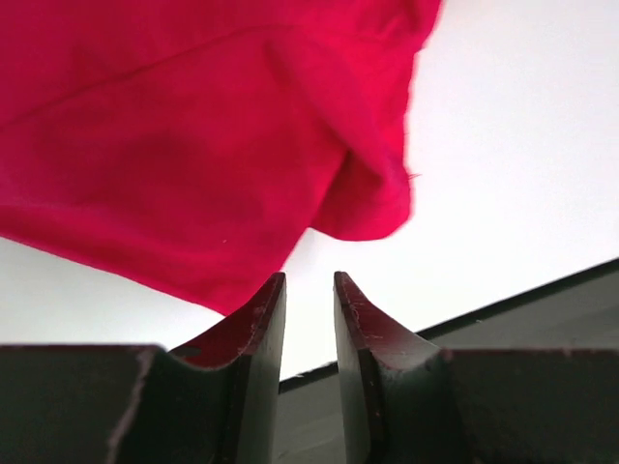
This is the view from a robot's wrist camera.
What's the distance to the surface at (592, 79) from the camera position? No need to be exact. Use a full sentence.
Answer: Along the camera's viewing axis, the surface at (592, 79) is 19 centimeters out.
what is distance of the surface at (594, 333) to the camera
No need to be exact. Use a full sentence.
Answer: In camera coordinates, the surface at (594, 333) has a depth of 30 centimeters.
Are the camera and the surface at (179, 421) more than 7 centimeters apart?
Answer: no
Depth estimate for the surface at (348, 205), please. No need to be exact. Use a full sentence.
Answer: Measured from the camera, the surface at (348, 205) is 17 centimeters away.
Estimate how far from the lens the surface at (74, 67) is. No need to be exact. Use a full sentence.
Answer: From where the picture was taken, the surface at (74, 67) is about 13 centimeters away.
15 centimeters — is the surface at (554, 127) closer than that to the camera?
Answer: no
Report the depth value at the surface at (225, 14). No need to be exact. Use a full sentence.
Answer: The distance from the camera to the surface at (225, 14) comes out to 13 centimeters.
